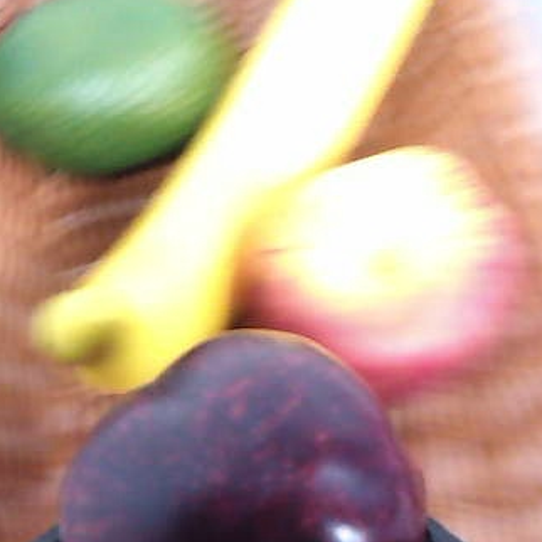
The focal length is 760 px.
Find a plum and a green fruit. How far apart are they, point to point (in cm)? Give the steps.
Plum: pixel (244, 526), depth ≈ 8.8 cm
Green fruit: pixel (101, 73), depth ≈ 23.4 cm
Difference in the image plane ≈ 11.5 cm
Depth difference = 23.4 − 8.8 = 14.6 cm
Distance = √(difference in the image plane² + depth difference²) = √(11.5² + 14.6²) = 18.6 cm
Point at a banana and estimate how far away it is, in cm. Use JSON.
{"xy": [234, 191], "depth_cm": 22.3}
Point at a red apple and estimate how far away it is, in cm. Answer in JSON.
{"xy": [387, 265], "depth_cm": 20.0}
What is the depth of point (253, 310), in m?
0.22
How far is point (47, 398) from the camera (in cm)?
24.9
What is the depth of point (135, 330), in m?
0.20
